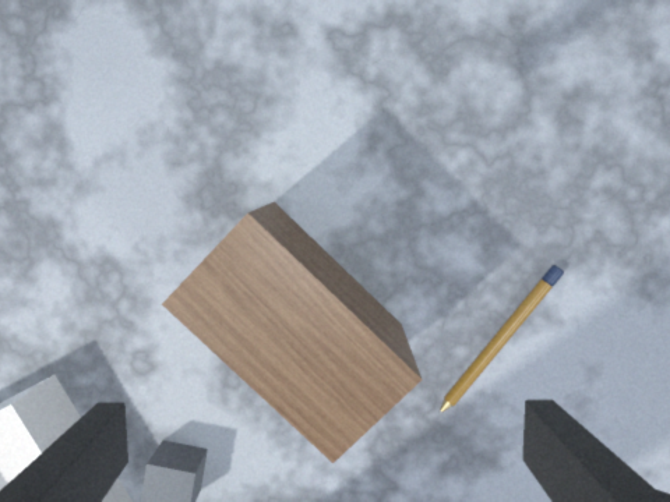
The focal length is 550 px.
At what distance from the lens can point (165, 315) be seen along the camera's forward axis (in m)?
0.34

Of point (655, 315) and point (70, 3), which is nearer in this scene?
point (70, 3)

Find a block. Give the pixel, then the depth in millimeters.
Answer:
(298,329), 246 millimeters

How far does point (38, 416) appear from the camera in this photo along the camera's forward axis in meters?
0.32

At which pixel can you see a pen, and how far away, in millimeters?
[501, 338], 330 millimeters

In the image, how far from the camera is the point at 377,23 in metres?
0.31

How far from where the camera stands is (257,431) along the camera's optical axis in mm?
350

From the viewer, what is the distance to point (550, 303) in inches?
13.18

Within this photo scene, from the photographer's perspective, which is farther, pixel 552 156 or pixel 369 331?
pixel 552 156

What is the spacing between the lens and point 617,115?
0.32 m

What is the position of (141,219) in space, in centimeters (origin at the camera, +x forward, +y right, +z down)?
(33.2, -11.8, -1.9)

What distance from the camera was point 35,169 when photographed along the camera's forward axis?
32.9 cm

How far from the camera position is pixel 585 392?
1.123ft

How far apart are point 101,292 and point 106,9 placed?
0.17m

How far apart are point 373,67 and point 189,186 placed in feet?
0.42

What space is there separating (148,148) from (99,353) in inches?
5.23

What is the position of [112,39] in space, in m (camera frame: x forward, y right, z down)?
(0.317, -0.130, -0.123)

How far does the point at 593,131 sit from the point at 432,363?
0.17 meters
